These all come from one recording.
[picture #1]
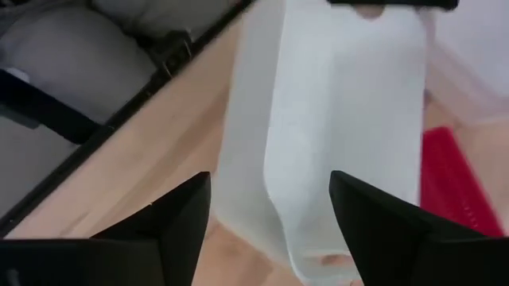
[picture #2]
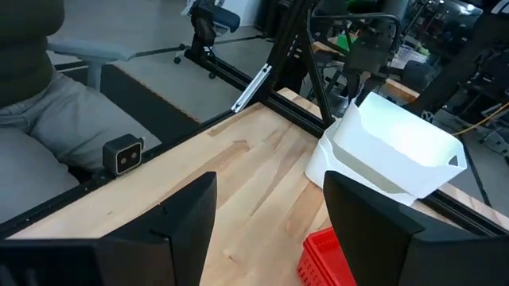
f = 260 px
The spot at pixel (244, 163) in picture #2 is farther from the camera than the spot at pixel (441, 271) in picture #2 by 44.6 cm.
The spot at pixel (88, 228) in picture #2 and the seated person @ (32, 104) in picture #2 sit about 44.5 cm from each other.
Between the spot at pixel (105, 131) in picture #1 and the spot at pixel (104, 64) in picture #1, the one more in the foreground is the spot at pixel (105, 131) in picture #1.
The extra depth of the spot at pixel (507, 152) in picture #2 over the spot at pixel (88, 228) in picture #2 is 300.7 cm.
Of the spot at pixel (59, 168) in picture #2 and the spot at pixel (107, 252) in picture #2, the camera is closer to the spot at pixel (107, 252) in picture #2.
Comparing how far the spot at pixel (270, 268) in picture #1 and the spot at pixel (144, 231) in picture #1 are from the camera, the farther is the spot at pixel (270, 268) in picture #1.
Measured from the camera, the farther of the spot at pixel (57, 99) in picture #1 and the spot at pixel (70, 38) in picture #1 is the spot at pixel (57, 99) in picture #1.
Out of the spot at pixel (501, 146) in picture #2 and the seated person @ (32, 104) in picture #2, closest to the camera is the seated person @ (32, 104) in picture #2.
